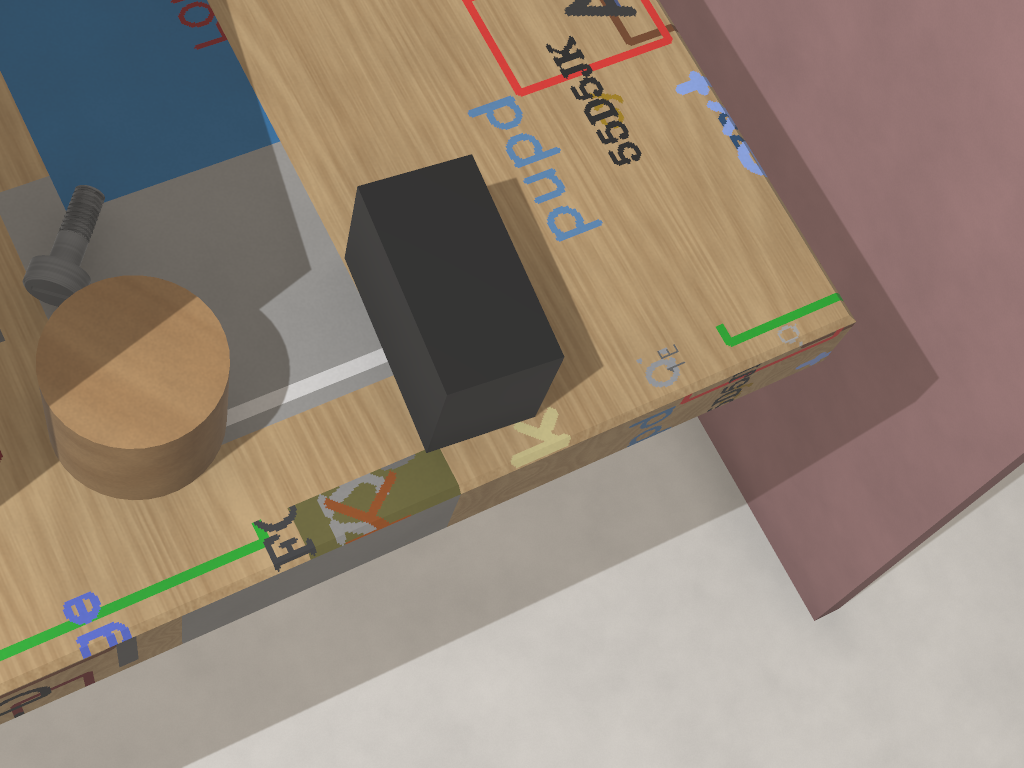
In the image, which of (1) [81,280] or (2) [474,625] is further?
(2) [474,625]

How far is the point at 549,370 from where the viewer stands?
405 mm

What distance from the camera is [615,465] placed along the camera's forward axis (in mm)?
1139

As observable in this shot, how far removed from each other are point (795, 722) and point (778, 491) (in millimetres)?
147

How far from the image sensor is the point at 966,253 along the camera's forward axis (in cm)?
82.0

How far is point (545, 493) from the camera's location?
1.122 metres

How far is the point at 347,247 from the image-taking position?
1.432 ft

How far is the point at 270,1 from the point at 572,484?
68.8 cm

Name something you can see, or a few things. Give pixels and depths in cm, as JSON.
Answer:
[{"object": "block", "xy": [450, 302], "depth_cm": 40.1}, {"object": "cylinder", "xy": [134, 386], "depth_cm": 38.3}]

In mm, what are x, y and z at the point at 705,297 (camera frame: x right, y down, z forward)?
(52, -23, 457)

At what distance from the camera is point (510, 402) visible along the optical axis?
0.416m

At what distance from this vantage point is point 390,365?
43.2cm

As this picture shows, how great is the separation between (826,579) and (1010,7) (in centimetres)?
45.4

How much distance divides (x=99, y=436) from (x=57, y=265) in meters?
0.056

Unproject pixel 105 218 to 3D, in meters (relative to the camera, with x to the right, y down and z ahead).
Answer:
(-0.104, -0.042, 0.436)

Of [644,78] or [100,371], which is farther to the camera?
[644,78]

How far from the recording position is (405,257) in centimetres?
40.4

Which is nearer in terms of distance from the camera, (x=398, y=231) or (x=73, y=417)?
(x=73, y=417)
